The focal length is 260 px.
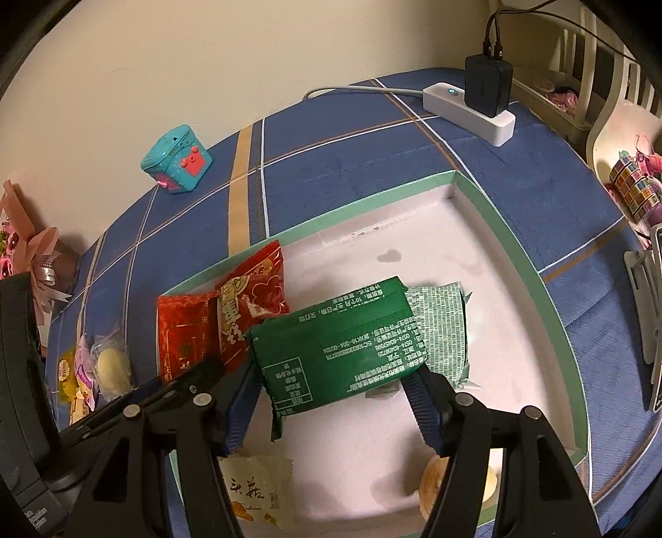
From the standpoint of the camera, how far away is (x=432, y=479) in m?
0.105

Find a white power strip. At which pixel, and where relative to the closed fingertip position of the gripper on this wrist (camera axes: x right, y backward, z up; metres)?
(471, 108), offset (0.155, -0.068, 0.231)

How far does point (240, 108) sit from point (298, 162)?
199 mm

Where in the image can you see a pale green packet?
(442, 326)

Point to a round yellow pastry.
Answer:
(438,484)

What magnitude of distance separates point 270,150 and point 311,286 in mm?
211

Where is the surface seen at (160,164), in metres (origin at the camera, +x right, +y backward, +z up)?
(-0.229, -0.260, 0.163)

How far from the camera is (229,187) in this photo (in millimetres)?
283

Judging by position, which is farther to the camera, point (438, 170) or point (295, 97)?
point (295, 97)

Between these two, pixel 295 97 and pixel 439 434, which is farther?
pixel 295 97

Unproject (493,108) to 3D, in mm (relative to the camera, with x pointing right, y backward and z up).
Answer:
(168, -172, 181)

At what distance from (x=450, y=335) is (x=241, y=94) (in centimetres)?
43.0

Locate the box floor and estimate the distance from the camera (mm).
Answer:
[434,248], 179 mm

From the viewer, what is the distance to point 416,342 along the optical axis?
94 millimetres

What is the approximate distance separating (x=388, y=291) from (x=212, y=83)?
1.367ft

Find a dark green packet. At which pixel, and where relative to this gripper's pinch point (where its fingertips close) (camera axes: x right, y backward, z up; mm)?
(339, 344), offset (2, 35, 14)

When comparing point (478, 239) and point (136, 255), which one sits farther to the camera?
point (136, 255)

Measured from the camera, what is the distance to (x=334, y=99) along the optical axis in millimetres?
312

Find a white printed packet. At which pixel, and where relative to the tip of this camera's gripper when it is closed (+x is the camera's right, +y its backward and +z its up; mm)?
(256, 492), offset (-51, 4, -107)

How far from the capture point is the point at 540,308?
121mm

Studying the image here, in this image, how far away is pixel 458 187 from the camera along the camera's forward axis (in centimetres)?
17.3

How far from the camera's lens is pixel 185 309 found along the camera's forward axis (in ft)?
0.563

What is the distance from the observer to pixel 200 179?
0.326 metres
